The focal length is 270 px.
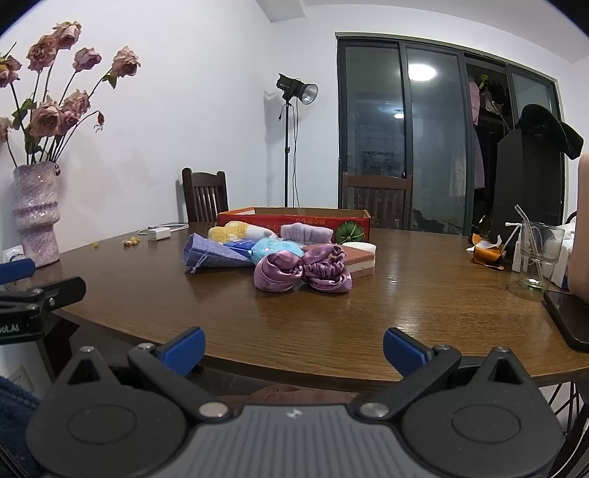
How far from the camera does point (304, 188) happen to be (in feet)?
7.145

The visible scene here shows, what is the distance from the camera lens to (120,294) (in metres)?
0.308

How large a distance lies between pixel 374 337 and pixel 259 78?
2.234 m

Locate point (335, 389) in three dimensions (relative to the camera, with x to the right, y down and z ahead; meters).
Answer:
(0.028, 0.087, 0.178)

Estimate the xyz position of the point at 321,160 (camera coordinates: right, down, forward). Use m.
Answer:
(0.211, -0.856, 2.093)

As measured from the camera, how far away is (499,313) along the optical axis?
0.256 metres

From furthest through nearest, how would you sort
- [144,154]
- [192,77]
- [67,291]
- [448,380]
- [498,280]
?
[192,77] > [144,154] > [498,280] > [67,291] > [448,380]

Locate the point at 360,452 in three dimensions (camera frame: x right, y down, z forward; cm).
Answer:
(1.2, 3.6, 4.3)

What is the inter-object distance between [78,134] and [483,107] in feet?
11.615

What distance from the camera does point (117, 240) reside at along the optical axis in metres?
0.699

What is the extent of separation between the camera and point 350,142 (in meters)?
2.115

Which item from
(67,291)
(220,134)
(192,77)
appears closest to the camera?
(67,291)

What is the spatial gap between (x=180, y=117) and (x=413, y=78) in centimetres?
197.3

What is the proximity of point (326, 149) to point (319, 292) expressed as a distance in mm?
1998

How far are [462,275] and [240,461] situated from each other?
1.511 feet

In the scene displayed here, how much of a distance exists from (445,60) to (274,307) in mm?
2703

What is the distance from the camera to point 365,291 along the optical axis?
1.103 feet

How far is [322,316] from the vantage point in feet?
0.882

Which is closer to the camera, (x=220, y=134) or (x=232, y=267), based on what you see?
(x=232, y=267)

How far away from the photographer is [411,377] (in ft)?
0.230

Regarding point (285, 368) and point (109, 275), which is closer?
point (285, 368)

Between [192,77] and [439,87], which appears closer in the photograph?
[192,77]

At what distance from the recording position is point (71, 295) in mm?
146
